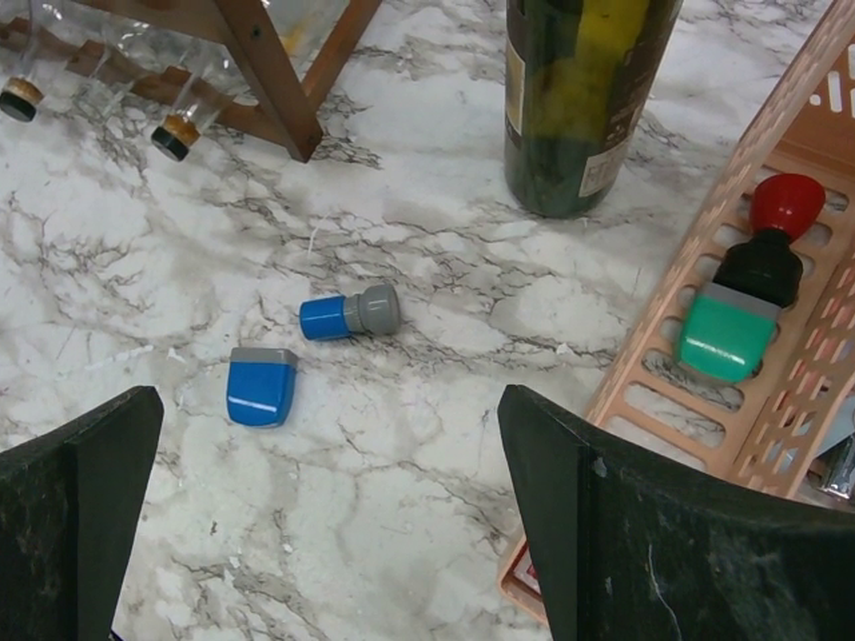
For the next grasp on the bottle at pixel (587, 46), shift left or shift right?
Looks like right.
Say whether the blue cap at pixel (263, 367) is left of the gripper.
yes
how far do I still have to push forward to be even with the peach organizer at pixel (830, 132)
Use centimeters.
Approx. 21.7 cm.
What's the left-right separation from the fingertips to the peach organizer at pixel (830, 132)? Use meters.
Estimate: 0.283 m right.
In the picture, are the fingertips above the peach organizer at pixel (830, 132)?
No.
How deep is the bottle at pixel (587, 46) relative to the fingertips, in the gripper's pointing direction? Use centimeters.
Roughly 16.8 cm ahead of the tips.
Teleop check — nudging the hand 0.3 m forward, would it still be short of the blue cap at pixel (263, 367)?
no
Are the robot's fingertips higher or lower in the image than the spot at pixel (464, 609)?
The robot's fingertips are higher in the image.
